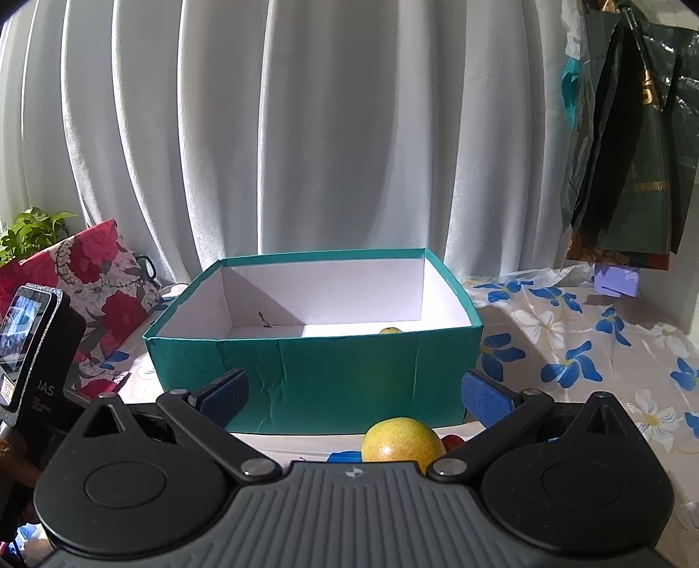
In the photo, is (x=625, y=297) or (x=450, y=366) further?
(x=625, y=297)

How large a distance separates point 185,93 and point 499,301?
0.63 meters

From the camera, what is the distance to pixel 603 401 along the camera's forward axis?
7.0 cm

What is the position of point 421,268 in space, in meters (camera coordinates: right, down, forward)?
(0.091, -0.033, 0.428)

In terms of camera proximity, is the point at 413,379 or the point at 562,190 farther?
the point at 562,190

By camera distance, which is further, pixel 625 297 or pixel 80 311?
pixel 625 297

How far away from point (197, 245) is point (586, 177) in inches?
25.25

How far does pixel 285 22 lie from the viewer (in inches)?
14.74

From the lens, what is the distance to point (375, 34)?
413mm

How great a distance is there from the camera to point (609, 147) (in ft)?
0.94

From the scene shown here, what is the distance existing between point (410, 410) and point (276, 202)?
1.327 ft

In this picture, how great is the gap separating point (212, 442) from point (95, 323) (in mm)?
487

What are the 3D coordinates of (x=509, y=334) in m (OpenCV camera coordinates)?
(0.215, 0.056, 0.411)

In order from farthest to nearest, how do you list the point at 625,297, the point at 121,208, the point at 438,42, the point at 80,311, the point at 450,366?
the point at 121,208 → the point at 625,297 → the point at 438,42 → the point at 80,311 → the point at 450,366

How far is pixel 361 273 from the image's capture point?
0.43 m

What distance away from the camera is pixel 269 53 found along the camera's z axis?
397 millimetres

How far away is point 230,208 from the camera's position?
1.756 ft

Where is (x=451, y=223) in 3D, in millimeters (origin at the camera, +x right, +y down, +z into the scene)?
(177, -128, 562)

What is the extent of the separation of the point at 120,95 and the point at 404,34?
520mm

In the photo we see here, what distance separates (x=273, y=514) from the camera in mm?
43

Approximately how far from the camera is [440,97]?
464 millimetres

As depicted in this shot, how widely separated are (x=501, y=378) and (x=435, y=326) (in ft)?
0.35

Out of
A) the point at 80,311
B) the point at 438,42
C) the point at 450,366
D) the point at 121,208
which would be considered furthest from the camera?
the point at 121,208
